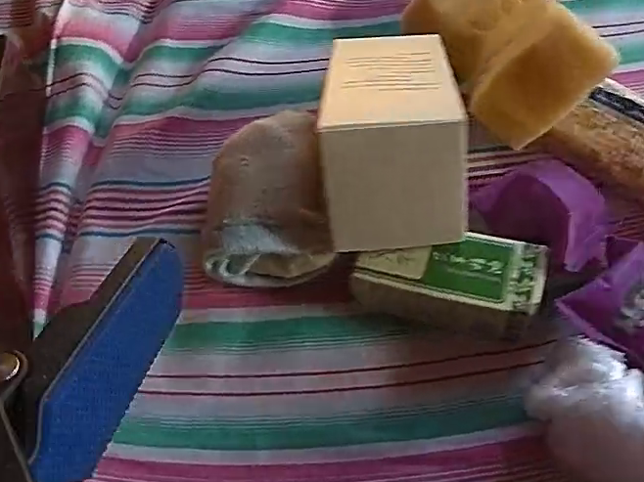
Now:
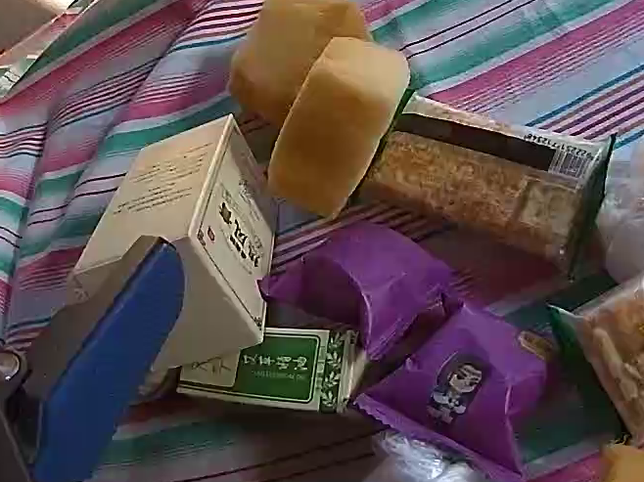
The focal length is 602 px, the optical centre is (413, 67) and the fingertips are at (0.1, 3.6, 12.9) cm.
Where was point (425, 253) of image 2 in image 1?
[601, 197]
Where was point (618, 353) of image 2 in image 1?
out of view
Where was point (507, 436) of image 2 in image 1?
out of view
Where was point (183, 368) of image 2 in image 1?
[362, 254]
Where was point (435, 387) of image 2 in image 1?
[623, 302]
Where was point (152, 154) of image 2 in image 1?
[355, 47]
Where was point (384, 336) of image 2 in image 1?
[575, 255]
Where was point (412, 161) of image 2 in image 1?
[591, 121]
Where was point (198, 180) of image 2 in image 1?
[437, 79]
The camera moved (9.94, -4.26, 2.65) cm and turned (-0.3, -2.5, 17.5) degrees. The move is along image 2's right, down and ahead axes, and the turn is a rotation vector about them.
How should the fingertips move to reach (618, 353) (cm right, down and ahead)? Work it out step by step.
In image 1: out of view, so can't triangulate
Depth ≈ 16.4 cm
Right of the camera ≈ 6.4 cm
Down from the camera ≈ 8.9 cm
Offset = (right, down, depth) - fingertips = (6.4, 8.9, 16.4) - (0.1, 3.6, 12.9) = (6.3, 5.3, 3.5) cm
Between the fingers? no
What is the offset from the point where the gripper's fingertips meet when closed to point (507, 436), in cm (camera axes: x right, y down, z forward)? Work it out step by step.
In image 1: out of view, so can't triangulate
Depth ≈ 15.6 cm
Right of the camera ≈ 2.9 cm
Down from the camera ≈ 11.2 cm
Offset = (right, down, depth) - fingertips = (2.9, 11.2, 15.6) - (0.1, 3.6, 12.9) = (2.8, 7.6, 2.7) cm
Between the fingers? no
